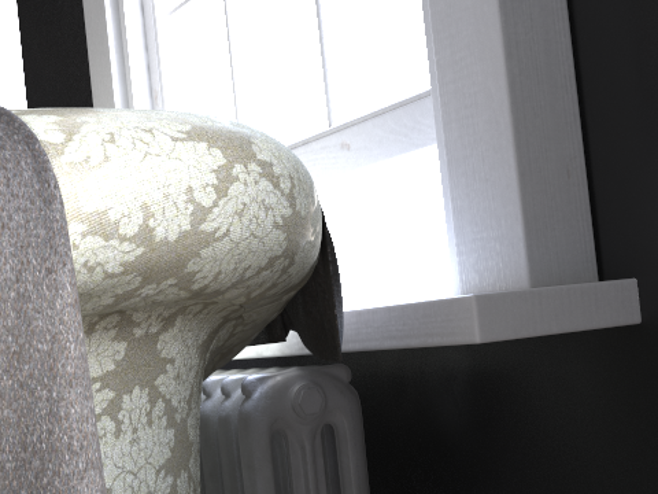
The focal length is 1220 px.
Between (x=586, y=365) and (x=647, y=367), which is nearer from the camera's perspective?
(x=647, y=367)

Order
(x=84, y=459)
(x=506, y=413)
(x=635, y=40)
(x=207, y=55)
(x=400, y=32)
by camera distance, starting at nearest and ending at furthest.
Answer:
(x=84, y=459) < (x=635, y=40) < (x=506, y=413) < (x=400, y=32) < (x=207, y=55)

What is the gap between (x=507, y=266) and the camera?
1823mm

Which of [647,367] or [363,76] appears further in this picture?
[363,76]

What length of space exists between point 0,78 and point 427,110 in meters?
3.58

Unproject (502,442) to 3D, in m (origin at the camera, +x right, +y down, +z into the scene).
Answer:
(0.30, 0.34, 2.09)

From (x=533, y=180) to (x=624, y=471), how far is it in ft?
1.51

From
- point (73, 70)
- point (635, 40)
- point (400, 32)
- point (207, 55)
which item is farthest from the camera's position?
point (73, 70)

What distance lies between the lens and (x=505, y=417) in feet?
6.83

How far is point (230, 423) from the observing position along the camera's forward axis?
7.11 feet

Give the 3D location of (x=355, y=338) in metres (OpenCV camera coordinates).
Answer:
(0.04, 0.14, 1.92)

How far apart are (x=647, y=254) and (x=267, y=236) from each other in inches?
28.7

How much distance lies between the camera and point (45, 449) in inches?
38.7

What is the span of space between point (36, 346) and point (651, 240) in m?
1.04

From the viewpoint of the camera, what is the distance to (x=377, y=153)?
228 centimetres

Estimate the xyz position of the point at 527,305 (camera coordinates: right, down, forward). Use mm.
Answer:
(275, 81, 1681)

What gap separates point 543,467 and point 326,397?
405mm

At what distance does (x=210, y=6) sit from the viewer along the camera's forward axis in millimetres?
2959

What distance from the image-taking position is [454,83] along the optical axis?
191cm

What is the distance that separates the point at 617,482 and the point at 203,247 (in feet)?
3.11

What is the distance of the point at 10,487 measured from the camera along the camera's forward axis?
978mm

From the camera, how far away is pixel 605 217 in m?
1.83

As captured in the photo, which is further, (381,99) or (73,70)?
(73,70)
